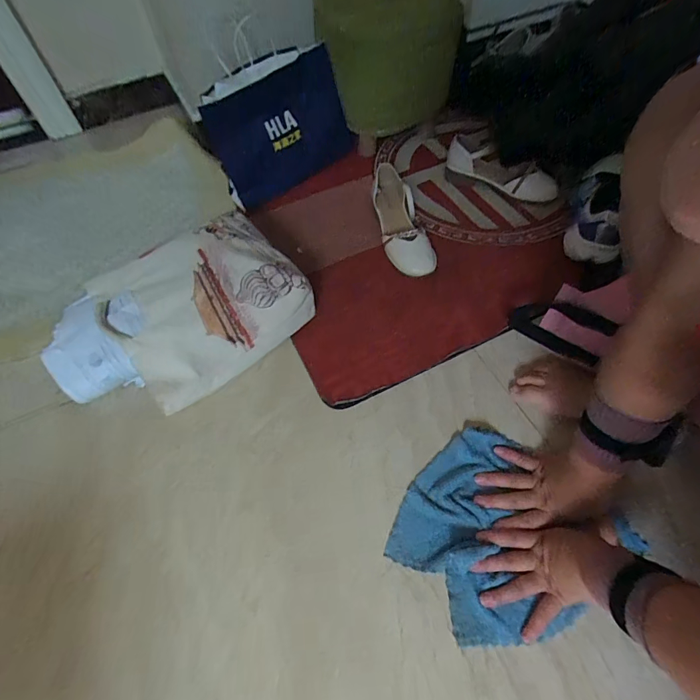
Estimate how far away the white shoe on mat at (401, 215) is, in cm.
81.4
